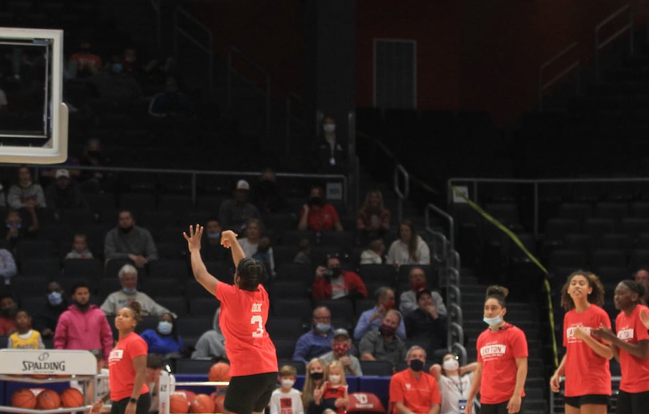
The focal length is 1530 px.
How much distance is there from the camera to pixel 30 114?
14323 mm

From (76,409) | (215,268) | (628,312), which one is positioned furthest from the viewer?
(215,268)

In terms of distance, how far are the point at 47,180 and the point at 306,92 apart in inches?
181

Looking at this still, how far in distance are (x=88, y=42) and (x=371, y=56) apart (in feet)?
16.7

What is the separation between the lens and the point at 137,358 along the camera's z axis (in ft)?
40.8

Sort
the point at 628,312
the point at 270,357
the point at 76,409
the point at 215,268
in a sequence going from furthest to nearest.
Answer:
1. the point at 215,268
2. the point at 76,409
3. the point at 628,312
4. the point at 270,357

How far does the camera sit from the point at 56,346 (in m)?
15.8

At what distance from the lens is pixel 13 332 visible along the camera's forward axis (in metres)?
16.0

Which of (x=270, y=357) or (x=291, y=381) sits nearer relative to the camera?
(x=270, y=357)

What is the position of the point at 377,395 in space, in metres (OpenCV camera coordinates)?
(0.58, 2.04, 16.60)

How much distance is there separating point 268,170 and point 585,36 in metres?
9.30

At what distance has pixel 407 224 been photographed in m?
20.0

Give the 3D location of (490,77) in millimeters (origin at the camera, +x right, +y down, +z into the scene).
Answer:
(2969, -2315, 27577)

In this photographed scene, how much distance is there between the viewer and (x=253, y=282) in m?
10.1

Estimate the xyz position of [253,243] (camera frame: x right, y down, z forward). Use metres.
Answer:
(-0.90, 0.46, 19.26)

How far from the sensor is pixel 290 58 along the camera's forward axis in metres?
26.8

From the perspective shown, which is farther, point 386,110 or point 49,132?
point 386,110

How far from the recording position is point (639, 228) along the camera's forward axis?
21276 millimetres

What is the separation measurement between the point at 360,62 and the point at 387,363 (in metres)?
10.5

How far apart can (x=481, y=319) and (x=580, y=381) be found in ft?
26.7

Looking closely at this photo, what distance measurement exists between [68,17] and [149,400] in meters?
14.7

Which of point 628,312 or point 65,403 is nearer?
point 628,312

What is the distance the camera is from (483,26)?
90.4ft
